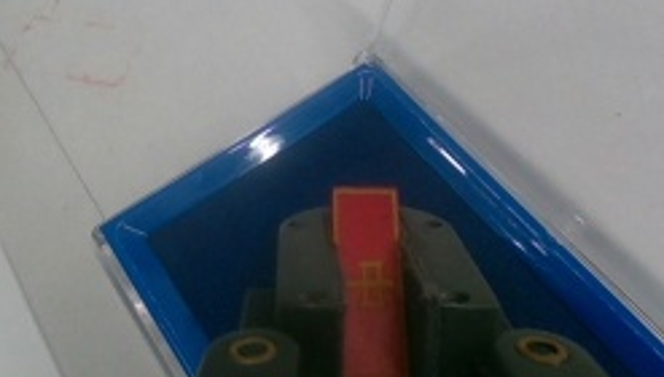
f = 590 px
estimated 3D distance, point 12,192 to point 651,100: 0.18 m
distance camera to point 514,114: 0.17 m
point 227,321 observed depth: 0.12 m
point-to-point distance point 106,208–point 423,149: 0.09 m
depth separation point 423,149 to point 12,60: 0.04 m
